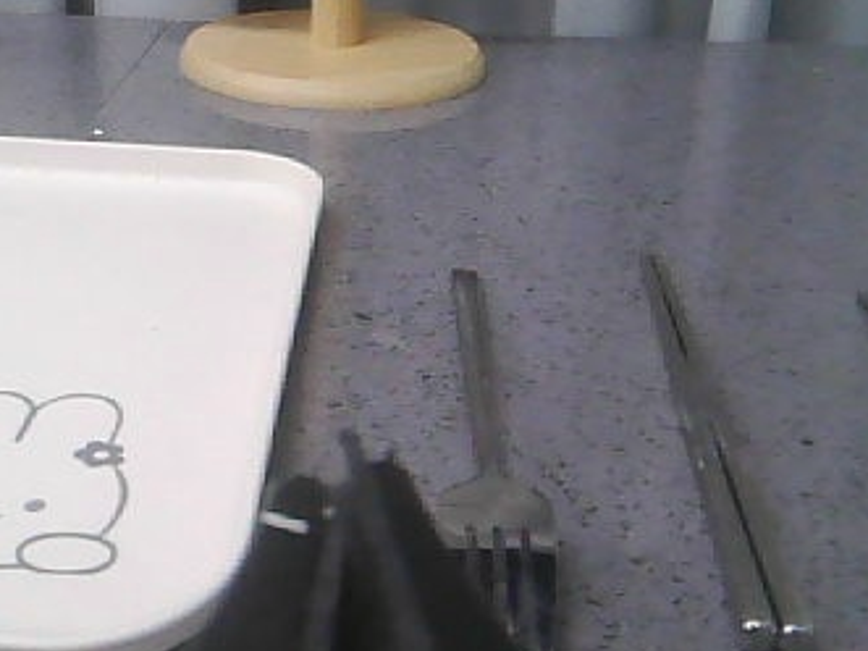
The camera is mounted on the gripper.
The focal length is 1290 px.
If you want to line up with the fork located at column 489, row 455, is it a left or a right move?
Right.
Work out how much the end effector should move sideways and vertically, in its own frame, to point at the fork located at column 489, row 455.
Right by 36 mm and down by 92 mm.
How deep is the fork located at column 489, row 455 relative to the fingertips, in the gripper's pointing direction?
173 mm.
